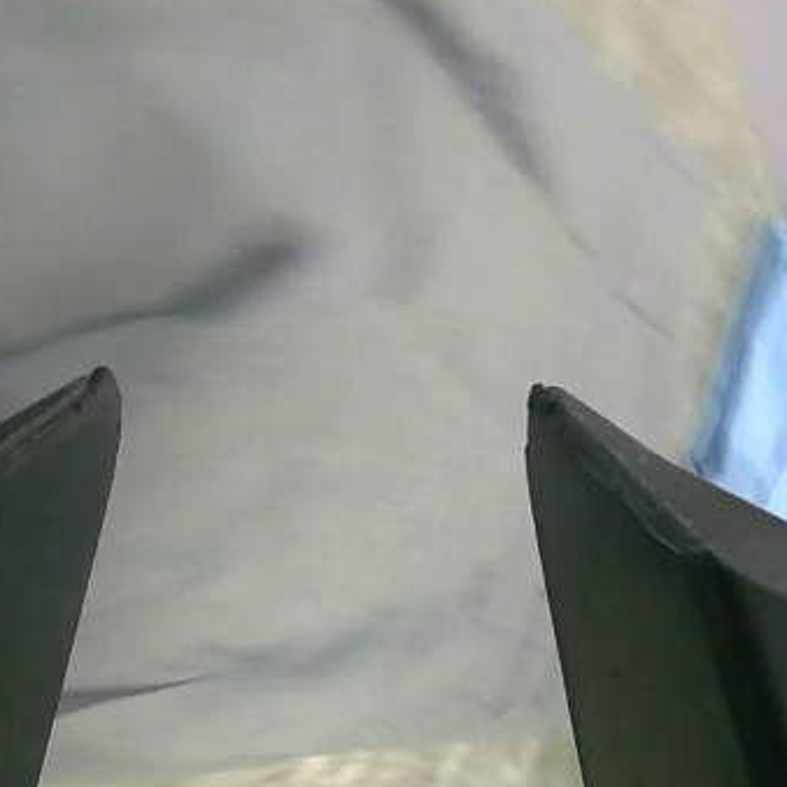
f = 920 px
**Question:** Where is the grey cloth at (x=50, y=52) left-right relative to the gripper fingers, and how far (cm)? A rough figure will do. Tell me briefly.
**Answer:** Best guess: 7 cm to the left.

**Question:** Forward gap along the approach axis between gripper tips and the grey cloth (cm)? A rough figure will do. Tell me briefly.
**Answer:** 11 cm forward.

